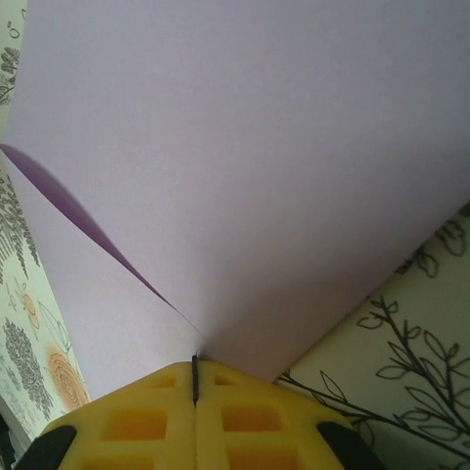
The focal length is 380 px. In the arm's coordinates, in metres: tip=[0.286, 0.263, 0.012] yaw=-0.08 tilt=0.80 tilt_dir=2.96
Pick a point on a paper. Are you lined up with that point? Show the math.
Paper: at (266, 147)
Spot straight below the gripper: (200, 376)
Error right in the image ≈ 0.017 m
Error up in the image ≈ 0.058 m
Image right, in the arm's axes = (cos(yaw), sin(yaw)) = (cos(-0.08), sin(-0.08)) = (0.997, -0.080)
Image up, in the arm's axes = (-sin(yaw), cos(yaw)) = (0.080, 0.997)
Move = error right × image right + error up × image up = 0.017 × (0.997, -0.080) + 0.058 × (0.080, 0.997) = (0.022, 0.056) m
Goal = tip + move = (0.286, 0.263) + (0.022, 0.056) = (0.308, 0.319) m
Length of the move = √(0.022² + 0.056²) = 0.060 m
Lined up (within 0.02 m)? 0.060 ≥ 0.02, so no
